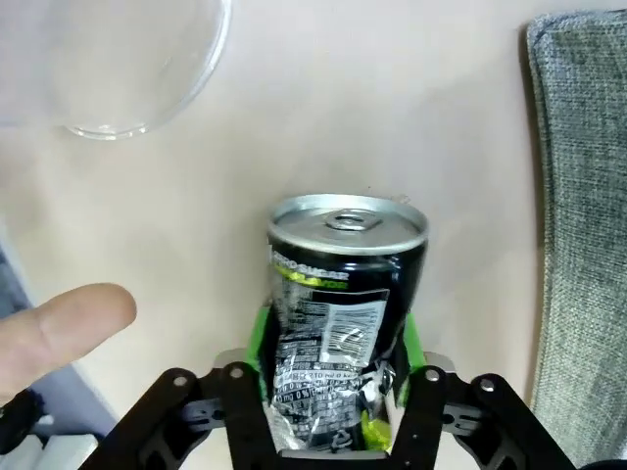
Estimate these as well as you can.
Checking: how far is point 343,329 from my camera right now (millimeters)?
Somewhere near 108 millimeters.
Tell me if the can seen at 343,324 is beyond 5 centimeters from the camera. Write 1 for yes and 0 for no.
1
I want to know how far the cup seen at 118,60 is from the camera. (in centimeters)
10.8 centimeters from the camera.
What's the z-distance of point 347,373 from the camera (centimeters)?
Estimated at 11.5 centimeters.
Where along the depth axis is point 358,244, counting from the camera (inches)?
4.0 inches.
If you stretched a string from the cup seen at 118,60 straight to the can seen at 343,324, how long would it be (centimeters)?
About 12.6 centimeters.
